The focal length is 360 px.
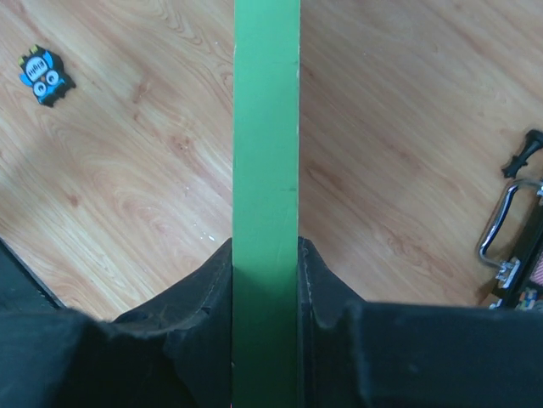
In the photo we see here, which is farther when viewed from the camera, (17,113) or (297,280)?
(17,113)

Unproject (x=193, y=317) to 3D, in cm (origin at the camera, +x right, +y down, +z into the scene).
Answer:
(-1.5, 2.3, 7.3)

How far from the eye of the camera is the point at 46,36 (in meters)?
0.49

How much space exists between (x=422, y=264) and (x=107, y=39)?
0.49m

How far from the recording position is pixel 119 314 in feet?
1.59

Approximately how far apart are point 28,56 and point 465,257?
1.973 ft

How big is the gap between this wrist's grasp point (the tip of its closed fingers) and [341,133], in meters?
0.31

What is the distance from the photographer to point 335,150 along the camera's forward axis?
431 mm

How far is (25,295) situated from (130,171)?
23.2 cm

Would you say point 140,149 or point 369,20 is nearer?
point 369,20

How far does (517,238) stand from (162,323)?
44.3 cm

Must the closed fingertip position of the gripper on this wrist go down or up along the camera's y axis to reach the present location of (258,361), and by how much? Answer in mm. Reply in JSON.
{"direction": "down", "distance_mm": 30}

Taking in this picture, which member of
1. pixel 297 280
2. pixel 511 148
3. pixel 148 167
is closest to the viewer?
pixel 297 280

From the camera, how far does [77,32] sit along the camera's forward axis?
0.49 m

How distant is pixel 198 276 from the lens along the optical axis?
0.331ft

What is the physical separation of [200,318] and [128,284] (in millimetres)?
450

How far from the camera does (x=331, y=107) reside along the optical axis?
431 mm

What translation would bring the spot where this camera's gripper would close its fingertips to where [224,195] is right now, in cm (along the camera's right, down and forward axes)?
(-5.6, -2.8, 30.7)

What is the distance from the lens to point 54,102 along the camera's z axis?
49.3 cm

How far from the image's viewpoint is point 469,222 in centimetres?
40.8

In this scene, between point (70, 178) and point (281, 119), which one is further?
point (70, 178)

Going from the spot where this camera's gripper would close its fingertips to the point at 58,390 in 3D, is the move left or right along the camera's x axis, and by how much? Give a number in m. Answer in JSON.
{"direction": "left", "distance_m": 0.017}

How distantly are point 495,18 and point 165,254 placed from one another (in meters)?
0.48

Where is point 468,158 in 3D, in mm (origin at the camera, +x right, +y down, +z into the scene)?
(224, -51, 406)

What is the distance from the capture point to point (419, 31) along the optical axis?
411mm

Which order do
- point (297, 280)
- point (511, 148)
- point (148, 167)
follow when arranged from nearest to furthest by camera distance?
1. point (297, 280)
2. point (511, 148)
3. point (148, 167)

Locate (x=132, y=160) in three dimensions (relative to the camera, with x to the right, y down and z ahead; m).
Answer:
(-0.180, -0.057, 0.476)
